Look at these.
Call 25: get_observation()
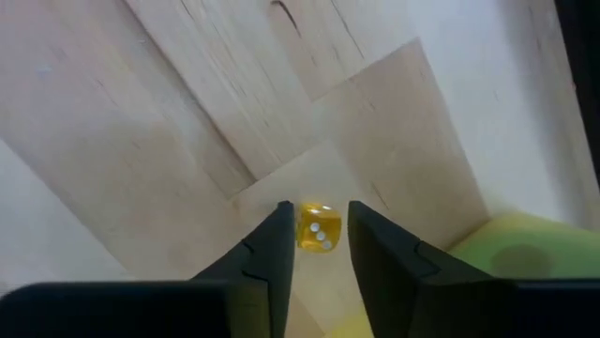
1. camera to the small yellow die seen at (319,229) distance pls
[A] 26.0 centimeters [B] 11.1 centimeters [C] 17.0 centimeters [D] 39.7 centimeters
[B]
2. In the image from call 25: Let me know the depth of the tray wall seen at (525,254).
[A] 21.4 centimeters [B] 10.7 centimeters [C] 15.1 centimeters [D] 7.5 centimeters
[B]
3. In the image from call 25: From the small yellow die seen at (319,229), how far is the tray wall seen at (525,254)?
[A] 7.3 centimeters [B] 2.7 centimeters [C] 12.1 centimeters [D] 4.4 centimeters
[A]
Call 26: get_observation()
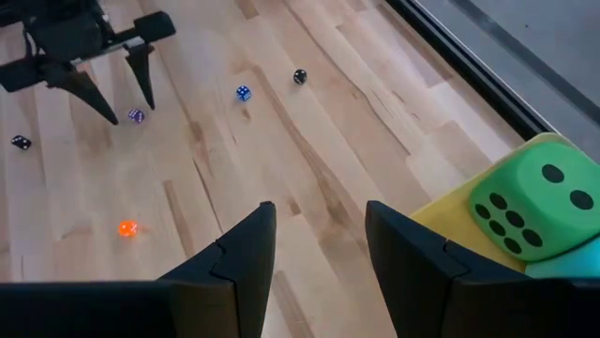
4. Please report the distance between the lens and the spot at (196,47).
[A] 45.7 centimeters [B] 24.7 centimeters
[A]
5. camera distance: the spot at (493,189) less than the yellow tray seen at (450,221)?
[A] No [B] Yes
[B]
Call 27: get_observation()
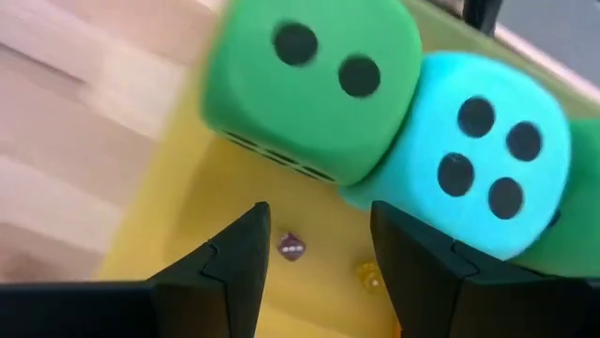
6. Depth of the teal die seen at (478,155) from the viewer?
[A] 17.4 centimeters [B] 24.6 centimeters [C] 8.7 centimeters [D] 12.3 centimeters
[D]
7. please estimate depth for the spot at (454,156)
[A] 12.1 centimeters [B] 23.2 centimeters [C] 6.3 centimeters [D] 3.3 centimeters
[A]
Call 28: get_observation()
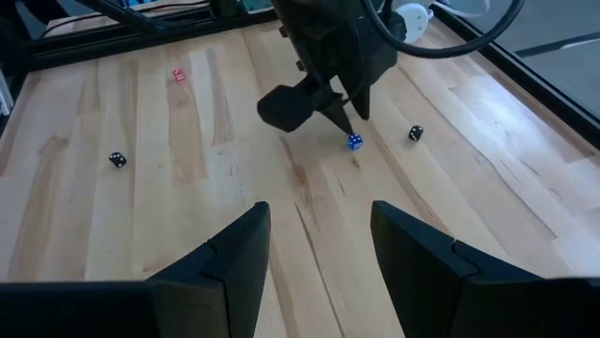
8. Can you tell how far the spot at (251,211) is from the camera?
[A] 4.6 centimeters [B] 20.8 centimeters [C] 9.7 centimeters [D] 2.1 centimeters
[C]
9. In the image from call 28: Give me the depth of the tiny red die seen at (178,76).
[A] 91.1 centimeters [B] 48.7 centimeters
[B]
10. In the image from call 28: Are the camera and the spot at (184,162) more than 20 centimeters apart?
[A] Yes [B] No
[A]
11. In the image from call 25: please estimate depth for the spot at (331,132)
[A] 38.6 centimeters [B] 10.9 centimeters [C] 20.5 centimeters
[B]
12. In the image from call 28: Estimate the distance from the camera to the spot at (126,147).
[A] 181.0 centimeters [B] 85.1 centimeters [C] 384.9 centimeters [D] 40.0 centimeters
[D]
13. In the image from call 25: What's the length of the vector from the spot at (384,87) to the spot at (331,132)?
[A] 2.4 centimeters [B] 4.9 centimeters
[A]
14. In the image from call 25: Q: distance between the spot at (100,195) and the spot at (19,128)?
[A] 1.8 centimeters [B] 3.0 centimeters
[B]
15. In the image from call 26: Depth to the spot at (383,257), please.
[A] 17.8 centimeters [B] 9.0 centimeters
[B]
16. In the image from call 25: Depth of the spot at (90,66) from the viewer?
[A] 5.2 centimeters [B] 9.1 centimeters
[B]
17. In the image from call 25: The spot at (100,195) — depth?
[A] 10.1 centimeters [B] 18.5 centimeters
[A]
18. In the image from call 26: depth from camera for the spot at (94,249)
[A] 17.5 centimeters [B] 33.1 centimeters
[B]
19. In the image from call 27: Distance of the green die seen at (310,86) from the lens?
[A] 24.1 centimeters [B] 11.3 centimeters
[B]
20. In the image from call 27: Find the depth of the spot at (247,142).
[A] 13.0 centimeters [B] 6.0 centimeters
[A]
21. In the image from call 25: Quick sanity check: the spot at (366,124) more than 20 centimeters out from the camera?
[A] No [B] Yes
[A]
